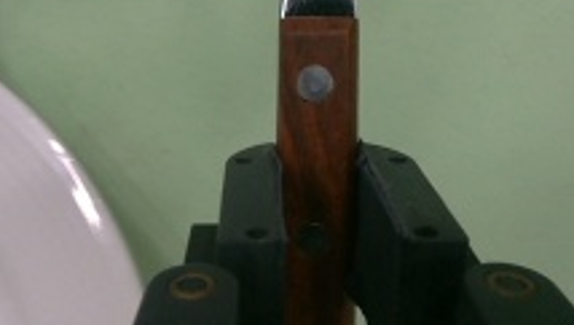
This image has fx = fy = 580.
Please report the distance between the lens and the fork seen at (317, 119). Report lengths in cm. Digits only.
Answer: 9.0
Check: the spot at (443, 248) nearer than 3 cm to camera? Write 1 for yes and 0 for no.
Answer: 0
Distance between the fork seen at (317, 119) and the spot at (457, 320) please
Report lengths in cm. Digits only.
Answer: 3.6
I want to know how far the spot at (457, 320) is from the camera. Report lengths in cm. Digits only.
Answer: 7.1
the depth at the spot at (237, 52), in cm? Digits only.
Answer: 18.2
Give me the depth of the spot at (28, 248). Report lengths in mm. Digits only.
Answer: 145
